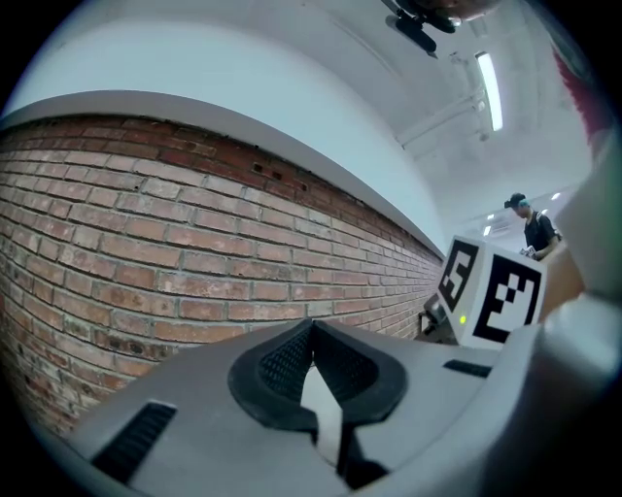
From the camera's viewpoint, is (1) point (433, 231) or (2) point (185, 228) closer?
(2) point (185, 228)

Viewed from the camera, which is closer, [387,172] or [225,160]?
[225,160]

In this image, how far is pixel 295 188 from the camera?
0.556 metres

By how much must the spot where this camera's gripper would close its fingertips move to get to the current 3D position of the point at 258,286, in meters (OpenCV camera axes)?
(-0.160, 0.057, 0.289)

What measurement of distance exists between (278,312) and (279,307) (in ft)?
0.049

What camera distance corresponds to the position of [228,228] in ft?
1.262

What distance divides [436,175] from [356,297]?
3.395 meters

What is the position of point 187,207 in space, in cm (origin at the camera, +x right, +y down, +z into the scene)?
(-34.0, -11.3, 32.5)

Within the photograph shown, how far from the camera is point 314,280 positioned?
51.8cm

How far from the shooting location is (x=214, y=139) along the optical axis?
1.284 feet

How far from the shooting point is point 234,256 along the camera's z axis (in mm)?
379

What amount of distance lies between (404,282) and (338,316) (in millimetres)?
751

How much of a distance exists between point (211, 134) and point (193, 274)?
48.1 centimetres

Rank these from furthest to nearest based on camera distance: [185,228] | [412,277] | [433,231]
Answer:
[433,231], [412,277], [185,228]

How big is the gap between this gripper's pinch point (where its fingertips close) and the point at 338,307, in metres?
0.496

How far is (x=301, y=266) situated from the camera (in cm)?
49.9

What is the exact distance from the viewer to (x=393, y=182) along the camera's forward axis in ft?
2.891

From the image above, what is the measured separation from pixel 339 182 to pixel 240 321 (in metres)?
0.652

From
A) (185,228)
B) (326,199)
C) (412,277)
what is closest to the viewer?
(185,228)

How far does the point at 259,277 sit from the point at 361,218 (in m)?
0.617

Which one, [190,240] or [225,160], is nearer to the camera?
[190,240]

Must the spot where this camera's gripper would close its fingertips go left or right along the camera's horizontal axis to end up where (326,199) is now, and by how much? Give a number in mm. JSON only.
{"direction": "right", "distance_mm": 59}

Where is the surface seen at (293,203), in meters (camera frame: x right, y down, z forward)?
(-0.068, -0.169, 0.533)

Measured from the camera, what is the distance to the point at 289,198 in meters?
0.528

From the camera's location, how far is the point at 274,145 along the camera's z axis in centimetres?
44.0

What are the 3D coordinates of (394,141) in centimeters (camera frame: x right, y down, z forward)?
(99.5, -129.3, 139.7)

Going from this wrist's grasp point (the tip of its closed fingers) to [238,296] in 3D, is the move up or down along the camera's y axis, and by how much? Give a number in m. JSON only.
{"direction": "down", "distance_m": 0.077}
